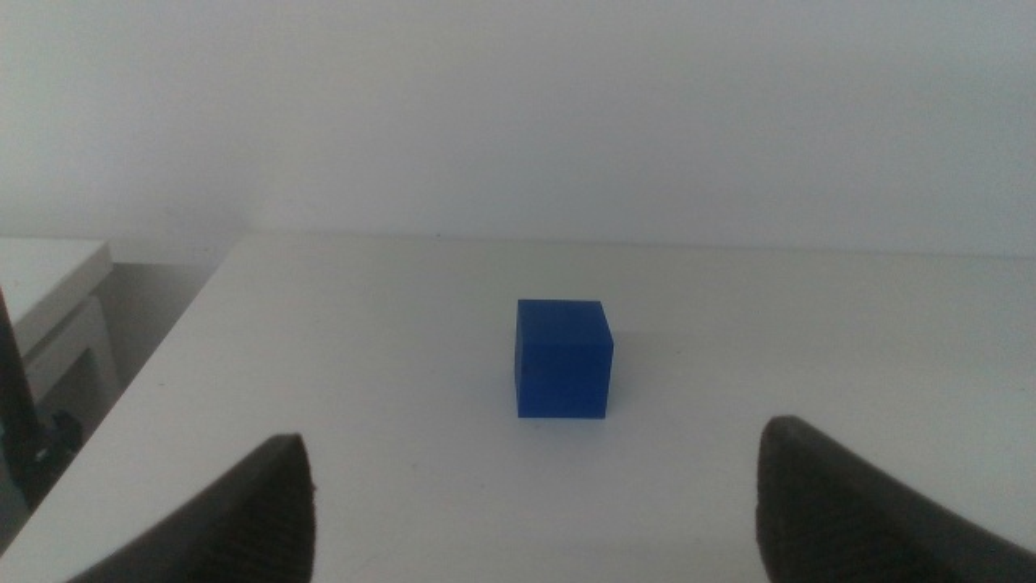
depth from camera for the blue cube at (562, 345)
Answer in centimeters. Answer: 38.6 cm
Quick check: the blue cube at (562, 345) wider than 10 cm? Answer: no
